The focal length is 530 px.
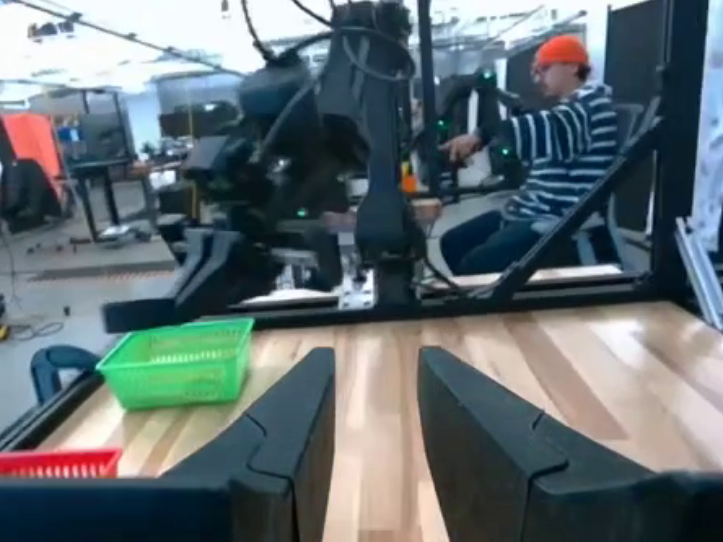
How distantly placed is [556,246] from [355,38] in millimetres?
365

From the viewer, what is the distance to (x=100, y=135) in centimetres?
472.8

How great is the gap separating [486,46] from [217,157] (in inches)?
158.36

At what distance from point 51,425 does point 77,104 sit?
16.315 feet

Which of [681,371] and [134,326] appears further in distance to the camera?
[681,371]

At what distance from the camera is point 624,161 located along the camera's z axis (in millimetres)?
677

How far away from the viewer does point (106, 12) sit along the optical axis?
13.744ft

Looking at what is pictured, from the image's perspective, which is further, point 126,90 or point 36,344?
point 126,90

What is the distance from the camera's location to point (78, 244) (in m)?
5.31

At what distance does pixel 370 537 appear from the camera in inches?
13.90

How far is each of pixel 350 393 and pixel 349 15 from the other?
417mm

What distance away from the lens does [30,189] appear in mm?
4487

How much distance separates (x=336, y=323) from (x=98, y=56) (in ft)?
15.39

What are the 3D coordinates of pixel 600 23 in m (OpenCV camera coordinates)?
(1.697, -1.765, 3.865)

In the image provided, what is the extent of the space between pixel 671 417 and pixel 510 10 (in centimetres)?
403.5

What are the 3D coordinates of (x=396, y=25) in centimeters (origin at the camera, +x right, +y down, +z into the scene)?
(4.1, -29.4, 63.8)

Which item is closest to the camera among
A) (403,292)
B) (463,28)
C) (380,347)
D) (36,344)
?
(380,347)

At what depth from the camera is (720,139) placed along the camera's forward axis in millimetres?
3297

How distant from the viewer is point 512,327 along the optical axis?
0.68 m

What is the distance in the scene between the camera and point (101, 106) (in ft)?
15.37

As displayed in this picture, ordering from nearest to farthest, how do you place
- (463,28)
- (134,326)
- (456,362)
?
(456,362), (134,326), (463,28)

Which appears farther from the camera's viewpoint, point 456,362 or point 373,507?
point 373,507

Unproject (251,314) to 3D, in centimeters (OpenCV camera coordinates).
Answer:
(-16.3, 6.5, 77.3)
